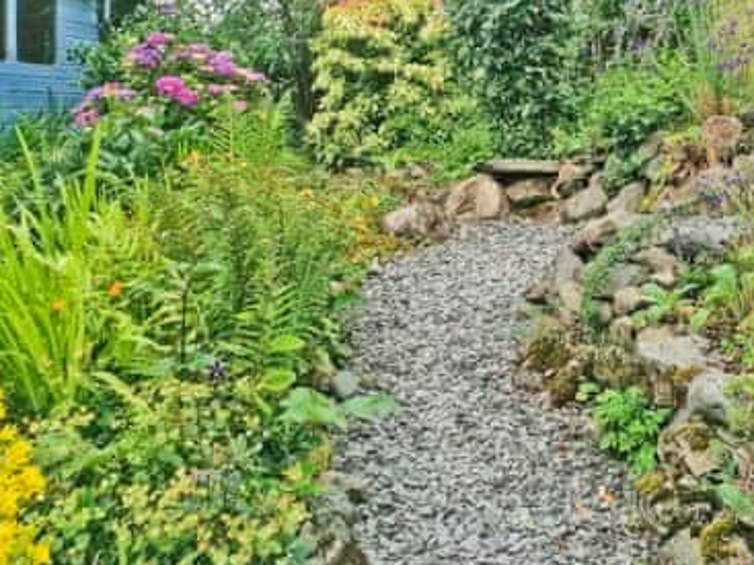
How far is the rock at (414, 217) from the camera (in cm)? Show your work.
Edge pixels: (381, 228), (444, 212)
Physical size ≈ 36.9 cm
Size in pixels = sqrt((444 - 381)^2 + (228 - 212)^2) = 65 px
Focal length ≈ 860 px
Distance from the camera = focal length * physical size / size in pixels = 860 * 36.9 / 65 = 488.2 cm
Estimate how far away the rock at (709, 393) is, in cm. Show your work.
Edge pixels: (712, 368), (712, 423)
Physical size ≈ 14.6 cm
Size in pixels = 423 - 368 = 55 px
Distance from the camera = focal length * physical size / size in pixels = 860 * 14.6 / 55 = 228.3 cm
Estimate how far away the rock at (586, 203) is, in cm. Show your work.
Edge pixels: (563, 221), (605, 189)
Physical size ≈ 28.0 cm
Size in pixels = sqrt((605 - 563)^2 + (221 - 189)^2) = 53 px
Distance from the camera = focal length * physical size / size in pixels = 860 * 28.0 / 53 = 454.3 cm
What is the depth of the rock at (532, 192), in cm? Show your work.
Edge pixels: (505, 196), (552, 189)
Physical size ≈ 28.9 cm
Size in pixels = sqrt((552 - 505)^2 + (196 - 189)^2) = 48 px
Distance from the camera = focal length * physical size / size in pixels = 860 * 28.9 / 48 = 517.8 cm
